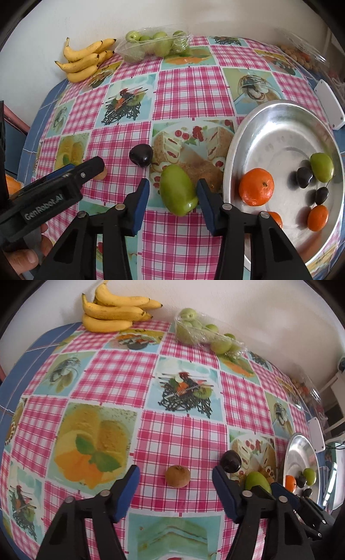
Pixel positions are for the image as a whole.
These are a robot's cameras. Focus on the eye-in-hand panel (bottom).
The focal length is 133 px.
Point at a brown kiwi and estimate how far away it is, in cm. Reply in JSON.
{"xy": [178, 476], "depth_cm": 12.9}
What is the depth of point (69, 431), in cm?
13.8
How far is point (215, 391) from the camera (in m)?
0.215
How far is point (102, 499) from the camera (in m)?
0.063
